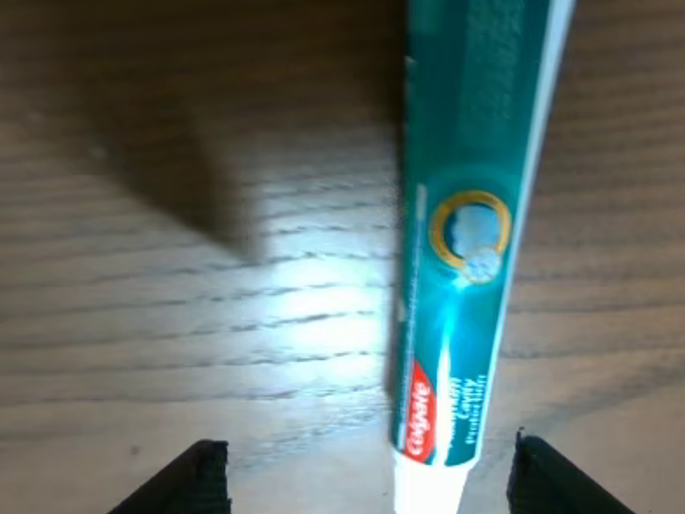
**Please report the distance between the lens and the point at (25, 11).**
10.2 cm.

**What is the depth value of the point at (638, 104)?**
11.2 cm.

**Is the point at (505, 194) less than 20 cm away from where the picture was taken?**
Yes.

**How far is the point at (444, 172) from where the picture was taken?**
10.0 cm.

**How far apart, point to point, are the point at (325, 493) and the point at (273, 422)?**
2.9 cm.

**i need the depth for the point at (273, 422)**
14.4 cm.

